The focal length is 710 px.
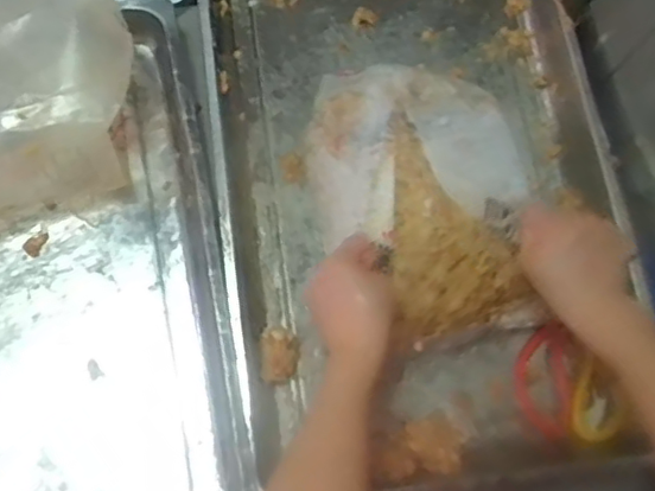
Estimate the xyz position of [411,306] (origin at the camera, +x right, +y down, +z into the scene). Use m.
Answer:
(0.074, 0.054, 0.638)

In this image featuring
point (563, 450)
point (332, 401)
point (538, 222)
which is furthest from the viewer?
point (563, 450)

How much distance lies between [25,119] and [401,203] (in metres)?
0.340

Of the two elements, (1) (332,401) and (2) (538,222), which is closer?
(1) (332,401)

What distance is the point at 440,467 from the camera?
63.7cm

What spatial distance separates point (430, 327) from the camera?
0.643m

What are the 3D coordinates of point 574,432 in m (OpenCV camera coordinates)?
(0.225, 0.170, 0.668)

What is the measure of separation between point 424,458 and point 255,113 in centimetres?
38.0

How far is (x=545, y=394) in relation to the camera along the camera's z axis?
67.7cm

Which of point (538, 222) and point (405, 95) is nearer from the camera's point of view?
point (538, 222)

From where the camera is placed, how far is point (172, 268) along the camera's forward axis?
2.227ft

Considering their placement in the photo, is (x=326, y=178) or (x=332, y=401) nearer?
(x=332, y=401)

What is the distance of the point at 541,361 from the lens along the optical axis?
0.683 meters

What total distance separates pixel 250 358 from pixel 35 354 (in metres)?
0.209

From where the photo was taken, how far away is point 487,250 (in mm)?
630

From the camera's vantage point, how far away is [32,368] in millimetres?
660

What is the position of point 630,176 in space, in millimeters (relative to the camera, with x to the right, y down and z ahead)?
(293, -68, 702)

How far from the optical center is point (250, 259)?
69.9 centimetres

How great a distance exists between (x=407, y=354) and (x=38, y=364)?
34.4 cm

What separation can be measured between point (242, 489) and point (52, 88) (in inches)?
15.16

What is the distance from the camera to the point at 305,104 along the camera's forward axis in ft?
2.460

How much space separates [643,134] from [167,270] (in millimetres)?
470

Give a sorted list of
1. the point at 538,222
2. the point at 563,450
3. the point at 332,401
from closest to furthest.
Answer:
the point at 332,401, the point at 538,222, the point at 563,450
